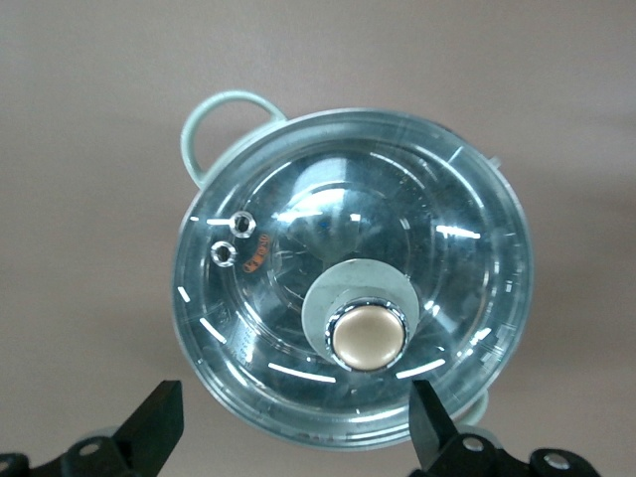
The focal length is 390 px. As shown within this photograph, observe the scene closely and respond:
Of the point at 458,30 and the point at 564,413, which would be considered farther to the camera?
the point at 564,413

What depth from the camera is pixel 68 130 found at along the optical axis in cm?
34.5

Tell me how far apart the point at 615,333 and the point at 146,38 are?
0.57 meters

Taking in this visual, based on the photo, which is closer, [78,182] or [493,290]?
[493,290]

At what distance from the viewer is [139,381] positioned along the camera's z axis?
40.8 centimetres

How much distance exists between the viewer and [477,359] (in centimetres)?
28.3

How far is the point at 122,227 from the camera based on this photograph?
1.211ft

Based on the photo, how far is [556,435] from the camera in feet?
1.52

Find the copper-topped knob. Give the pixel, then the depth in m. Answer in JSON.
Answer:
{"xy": [368, 337], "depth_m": 0.202}

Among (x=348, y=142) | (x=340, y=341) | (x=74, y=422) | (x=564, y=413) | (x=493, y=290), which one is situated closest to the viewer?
(x=340, y=341)

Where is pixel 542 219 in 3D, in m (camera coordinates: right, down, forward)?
(0.229, -0.025, 0.397)

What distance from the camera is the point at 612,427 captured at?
1.531ft

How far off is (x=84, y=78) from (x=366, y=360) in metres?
0.34

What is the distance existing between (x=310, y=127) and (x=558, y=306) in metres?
0.36

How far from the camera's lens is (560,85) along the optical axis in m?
0.37

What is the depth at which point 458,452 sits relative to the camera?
0.331ft

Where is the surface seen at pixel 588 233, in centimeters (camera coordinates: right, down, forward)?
(28.4, -1.0, 40.5)

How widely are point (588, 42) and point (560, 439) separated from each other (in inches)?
17.48
